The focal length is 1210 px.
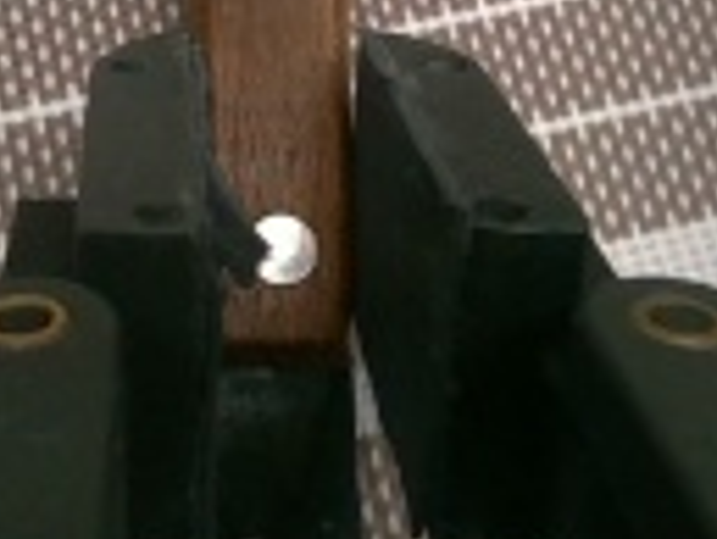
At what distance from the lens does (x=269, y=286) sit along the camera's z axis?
0.095 meters

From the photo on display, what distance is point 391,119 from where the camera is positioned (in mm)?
90

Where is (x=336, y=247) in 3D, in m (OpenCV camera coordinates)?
(-0.002, -0.002, 0.097)

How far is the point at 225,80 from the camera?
9.6 cm

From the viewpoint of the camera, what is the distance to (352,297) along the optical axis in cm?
9.8

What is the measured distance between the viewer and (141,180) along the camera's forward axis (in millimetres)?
78

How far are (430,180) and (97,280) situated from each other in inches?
0.92

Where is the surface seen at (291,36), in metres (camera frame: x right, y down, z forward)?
(-0.006, -0.019, 0.097)

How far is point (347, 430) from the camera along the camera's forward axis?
9.6 cm

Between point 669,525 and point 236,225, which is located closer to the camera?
point 669,525

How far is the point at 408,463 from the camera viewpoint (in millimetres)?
87

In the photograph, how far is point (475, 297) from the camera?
0.078 meters

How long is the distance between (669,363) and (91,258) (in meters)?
0.034

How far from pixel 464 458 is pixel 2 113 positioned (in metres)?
0.058

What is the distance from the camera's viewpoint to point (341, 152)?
0.098 meters

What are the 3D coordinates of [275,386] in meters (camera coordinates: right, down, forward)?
(-0.007, 0.009, 0.095)

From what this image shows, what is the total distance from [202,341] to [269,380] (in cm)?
2.0

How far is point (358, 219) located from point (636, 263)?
3.7cm

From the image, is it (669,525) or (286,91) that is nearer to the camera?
(669,525)

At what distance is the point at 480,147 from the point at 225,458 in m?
0.030
